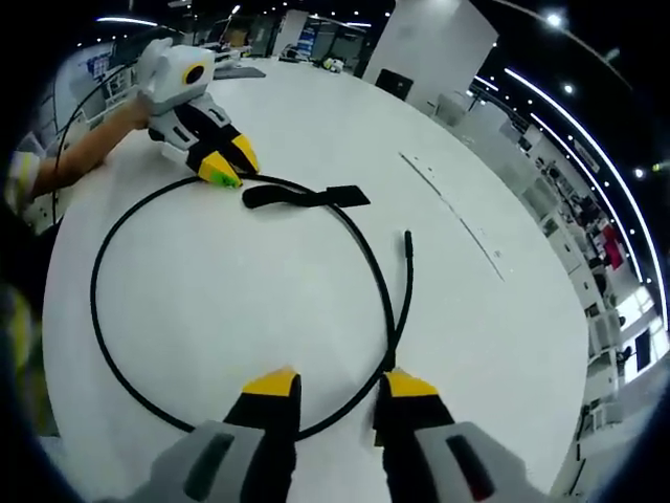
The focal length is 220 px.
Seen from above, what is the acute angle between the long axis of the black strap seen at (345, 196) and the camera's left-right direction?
31 degrees
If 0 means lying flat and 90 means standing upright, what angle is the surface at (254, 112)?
0 degrees
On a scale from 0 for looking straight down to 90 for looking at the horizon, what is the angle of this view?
40 degrees
